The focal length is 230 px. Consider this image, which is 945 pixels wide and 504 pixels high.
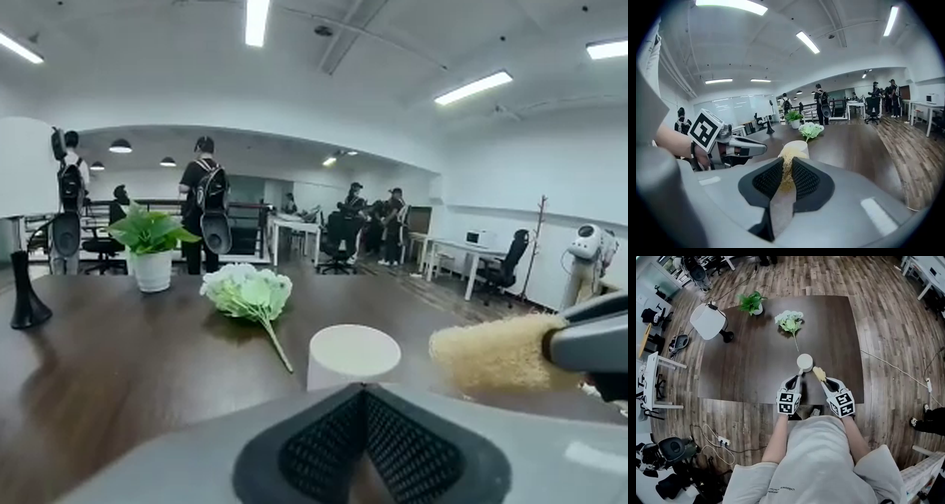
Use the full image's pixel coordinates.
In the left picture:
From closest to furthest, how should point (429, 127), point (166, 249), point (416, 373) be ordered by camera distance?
point (416, 373)
point (166, 249)
point (429, 127)

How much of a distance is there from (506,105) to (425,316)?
13.483 ft

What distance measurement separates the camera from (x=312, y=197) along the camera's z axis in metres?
4.986

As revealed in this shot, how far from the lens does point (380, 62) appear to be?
9.231 feet

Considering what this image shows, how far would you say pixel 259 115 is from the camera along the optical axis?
10.679 ft

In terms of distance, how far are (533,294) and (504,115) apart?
2.926 m

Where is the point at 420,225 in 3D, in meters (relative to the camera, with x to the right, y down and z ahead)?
(2.231, -0.590, 4.450)

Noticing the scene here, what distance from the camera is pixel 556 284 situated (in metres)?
1.991

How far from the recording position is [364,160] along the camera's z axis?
5.015m

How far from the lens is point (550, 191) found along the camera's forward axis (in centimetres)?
210.8

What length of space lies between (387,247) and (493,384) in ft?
14.300

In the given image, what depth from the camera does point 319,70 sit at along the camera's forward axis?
10.547 ft

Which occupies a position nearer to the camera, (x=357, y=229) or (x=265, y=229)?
(x=357, y=229)

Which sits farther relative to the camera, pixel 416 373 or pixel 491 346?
pixel 416 373

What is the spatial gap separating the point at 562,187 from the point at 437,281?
7.902 ft

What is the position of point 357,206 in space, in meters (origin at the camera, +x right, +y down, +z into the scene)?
(0.574, -0.626, 3.009)

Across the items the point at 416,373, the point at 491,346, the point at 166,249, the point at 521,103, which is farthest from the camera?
the point at 521,103

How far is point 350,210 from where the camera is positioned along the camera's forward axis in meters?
2.938

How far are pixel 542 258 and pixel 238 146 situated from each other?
5596 millimetres

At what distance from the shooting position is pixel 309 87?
3.281 meters

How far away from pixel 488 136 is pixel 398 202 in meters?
2.076

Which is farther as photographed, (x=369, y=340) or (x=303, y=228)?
(x=303, y=228)

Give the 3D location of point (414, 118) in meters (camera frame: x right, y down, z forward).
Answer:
(1.780, -2.553, 3.698)
